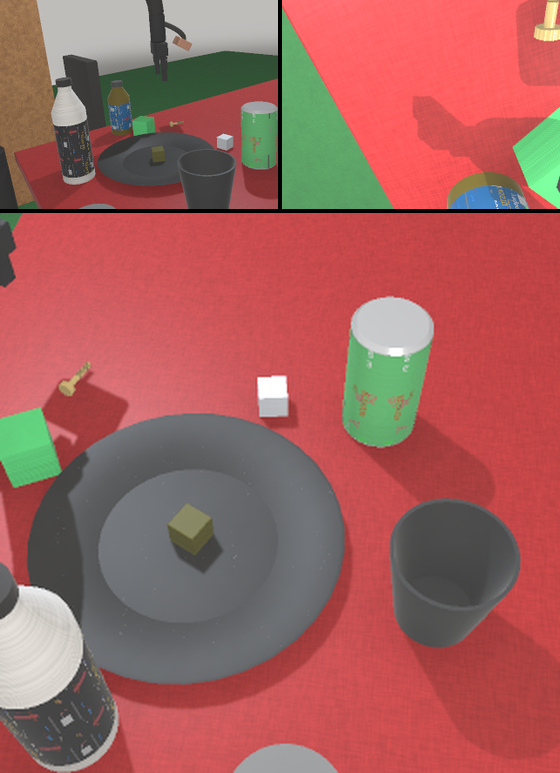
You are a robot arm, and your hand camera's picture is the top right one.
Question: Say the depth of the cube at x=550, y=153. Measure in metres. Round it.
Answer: 0.21 m.

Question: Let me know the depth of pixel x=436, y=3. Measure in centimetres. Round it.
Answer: 20 cm, roughly.

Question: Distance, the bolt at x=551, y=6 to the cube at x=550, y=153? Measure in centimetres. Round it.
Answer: I get 8 cm.

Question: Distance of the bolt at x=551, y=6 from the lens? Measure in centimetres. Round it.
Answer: About 19 cm from the camera.

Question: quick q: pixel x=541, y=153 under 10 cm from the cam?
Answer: no

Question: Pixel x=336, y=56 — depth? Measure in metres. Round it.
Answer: About 0.21 m from the camera.

